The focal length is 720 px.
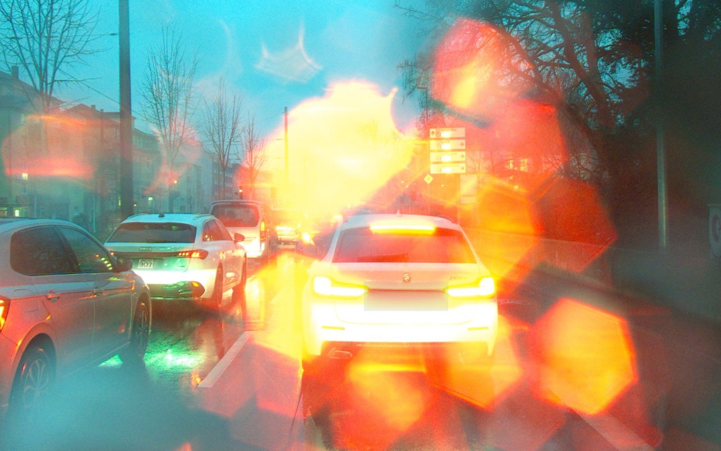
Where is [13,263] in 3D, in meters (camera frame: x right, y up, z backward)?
(-2.24, -0.23, -4.69)

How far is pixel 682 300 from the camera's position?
10.2 meters

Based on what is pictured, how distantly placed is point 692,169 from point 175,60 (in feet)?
55.5

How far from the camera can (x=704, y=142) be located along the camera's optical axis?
1330 centimetres

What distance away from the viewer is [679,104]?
46.1 ft

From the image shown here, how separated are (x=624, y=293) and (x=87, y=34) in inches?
431

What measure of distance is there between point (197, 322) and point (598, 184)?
1289cm

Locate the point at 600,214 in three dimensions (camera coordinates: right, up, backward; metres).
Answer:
(6.10, 0.27, -18.27)

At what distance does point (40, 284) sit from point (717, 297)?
8039 millimetres

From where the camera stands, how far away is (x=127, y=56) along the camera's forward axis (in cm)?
1885

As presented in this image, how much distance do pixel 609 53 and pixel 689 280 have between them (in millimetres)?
6394

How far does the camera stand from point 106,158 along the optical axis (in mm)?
53573

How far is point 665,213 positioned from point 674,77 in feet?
10.8

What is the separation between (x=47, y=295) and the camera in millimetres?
5054

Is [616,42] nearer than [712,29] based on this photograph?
No

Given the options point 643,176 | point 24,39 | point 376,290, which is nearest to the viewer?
point 376,290

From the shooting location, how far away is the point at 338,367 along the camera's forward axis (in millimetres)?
6061

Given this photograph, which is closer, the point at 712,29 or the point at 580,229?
the point at 712,29

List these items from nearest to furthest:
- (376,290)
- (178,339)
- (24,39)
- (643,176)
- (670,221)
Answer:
(376,290) → (178,339) → (670,221) → (24,39) → (643,176)

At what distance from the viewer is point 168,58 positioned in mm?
23841

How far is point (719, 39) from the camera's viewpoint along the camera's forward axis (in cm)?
1124

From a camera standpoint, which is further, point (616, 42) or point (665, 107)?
point (616, 42)

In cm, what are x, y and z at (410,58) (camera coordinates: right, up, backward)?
(244, 785, -3538)
